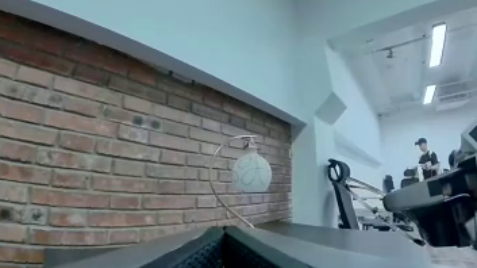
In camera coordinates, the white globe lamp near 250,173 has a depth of 60.5 cm.
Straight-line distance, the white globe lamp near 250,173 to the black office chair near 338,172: 105.9 cm.
